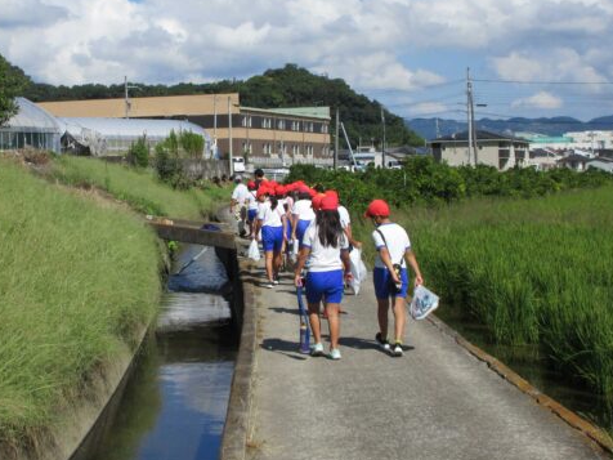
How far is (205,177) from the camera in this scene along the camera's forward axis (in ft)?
190

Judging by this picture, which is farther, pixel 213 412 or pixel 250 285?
pixel 250 285

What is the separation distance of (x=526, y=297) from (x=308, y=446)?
566cm

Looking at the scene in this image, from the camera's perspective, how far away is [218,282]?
23599 millimetres

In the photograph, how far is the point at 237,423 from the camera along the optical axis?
295 inches

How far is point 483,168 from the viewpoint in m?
46.1

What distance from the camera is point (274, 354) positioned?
34.0ft

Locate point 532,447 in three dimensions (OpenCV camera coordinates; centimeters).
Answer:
(161, 156, 691)

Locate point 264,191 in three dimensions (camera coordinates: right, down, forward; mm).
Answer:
(-772, -710, 17001)

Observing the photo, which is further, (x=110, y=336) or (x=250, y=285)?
(x=250, y=285)

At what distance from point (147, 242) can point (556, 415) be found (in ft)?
36.6

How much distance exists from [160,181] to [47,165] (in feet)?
50.1

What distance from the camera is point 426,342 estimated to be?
11.1 meters

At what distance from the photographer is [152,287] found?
47.9ft

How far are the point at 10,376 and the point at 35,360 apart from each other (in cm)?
55

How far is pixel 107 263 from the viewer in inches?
480

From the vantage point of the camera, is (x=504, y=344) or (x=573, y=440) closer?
(x=573, y=440)

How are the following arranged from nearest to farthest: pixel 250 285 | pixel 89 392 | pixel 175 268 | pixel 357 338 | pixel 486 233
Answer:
pixel 89 392 < pixel 357 338 < pixel 250 285 < pixel 486 233 < pixel 175 268

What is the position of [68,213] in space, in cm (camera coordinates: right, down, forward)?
(-407, -28, 1558)

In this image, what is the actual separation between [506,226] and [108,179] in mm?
13995

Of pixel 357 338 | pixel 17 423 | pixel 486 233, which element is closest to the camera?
pixel 17 423

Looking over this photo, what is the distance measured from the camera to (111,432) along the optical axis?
32.0 feet

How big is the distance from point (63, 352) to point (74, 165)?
23573 millimetres
